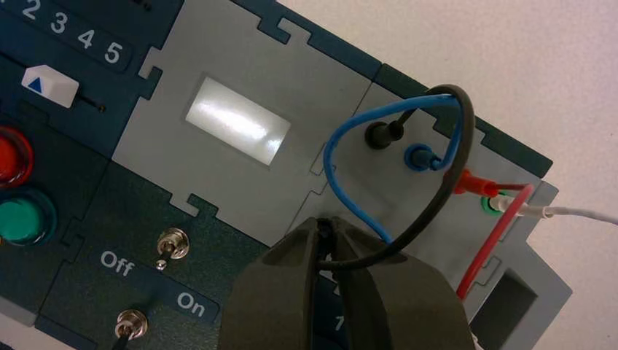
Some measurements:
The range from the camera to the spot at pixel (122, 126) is 0.158 m.
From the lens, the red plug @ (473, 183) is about 0.136 m away.
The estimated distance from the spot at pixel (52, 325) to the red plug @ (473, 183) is 0.235 m.
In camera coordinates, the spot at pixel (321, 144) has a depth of 0.157 m.
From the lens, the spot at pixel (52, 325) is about 0.174 m away.
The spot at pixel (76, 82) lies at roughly 0.151 m from the camera.
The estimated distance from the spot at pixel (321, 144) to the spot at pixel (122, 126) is 0.103 m.
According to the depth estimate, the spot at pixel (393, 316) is 0.069 m from the camera.
